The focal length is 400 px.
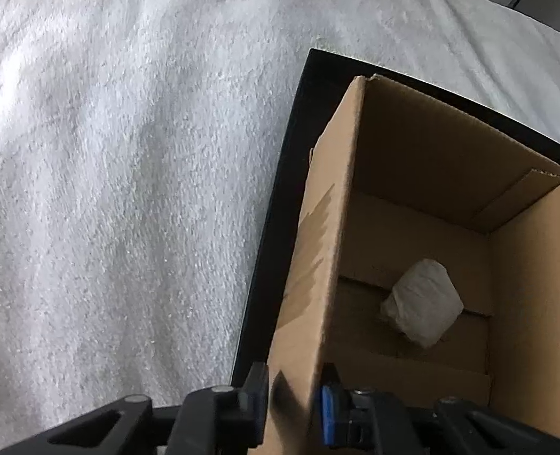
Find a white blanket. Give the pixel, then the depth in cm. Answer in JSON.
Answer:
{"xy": [86, 162], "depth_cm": 25.8}

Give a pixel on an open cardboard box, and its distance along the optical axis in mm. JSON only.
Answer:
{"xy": [540, 306], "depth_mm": 186}

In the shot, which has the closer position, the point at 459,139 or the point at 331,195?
the point at 331,195

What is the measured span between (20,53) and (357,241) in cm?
37.2

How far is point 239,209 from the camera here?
25.5 centimetres

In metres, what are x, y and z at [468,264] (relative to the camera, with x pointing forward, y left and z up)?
(0.244, -0.126, -0.022)

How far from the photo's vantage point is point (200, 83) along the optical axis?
0.313 m

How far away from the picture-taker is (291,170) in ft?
0.830

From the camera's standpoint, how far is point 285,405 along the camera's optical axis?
132 millimetres

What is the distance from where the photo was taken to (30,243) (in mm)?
225

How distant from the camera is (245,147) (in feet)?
0.918

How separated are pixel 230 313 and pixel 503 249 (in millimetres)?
181

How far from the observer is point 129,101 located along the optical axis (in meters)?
0.290

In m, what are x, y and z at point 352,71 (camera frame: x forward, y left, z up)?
(0.304, -0.057, 0.129)

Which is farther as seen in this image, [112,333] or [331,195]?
[112,333]

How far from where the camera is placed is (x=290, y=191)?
0.803 ft

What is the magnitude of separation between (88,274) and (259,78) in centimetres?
20.7

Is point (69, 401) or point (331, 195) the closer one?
point (331, 195)

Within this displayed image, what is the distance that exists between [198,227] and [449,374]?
17.6cm
